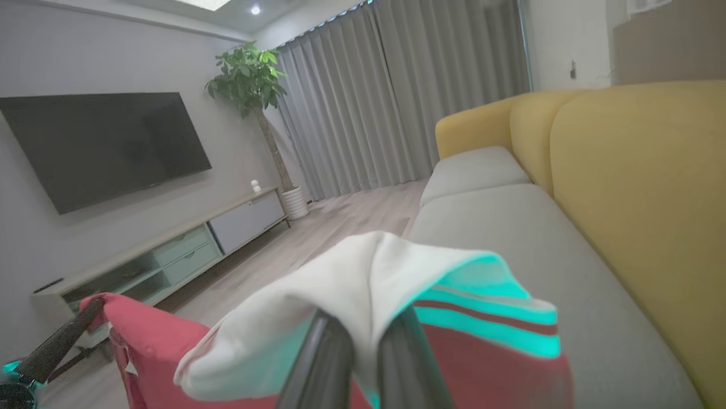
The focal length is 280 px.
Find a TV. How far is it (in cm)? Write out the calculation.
Pixel: (101, 147)
Edges: (92, 95), (122, 194)
Apparent span = √((122 - 92)² + (194 - 95)²) = 103 px
True span ≈ 71.0 cm
Distance = focal length · true span / apparent span = 280 · 71.0 / 103 = 193.0 cm
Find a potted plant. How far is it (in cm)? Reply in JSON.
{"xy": [249, 79], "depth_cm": 292.0}
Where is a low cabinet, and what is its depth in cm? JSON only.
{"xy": [169, 255], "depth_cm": 195.7}
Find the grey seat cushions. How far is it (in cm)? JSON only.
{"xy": [510, 238], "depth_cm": 82.9}
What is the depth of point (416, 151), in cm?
351.4
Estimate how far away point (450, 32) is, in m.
2.935
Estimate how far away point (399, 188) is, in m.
3.450
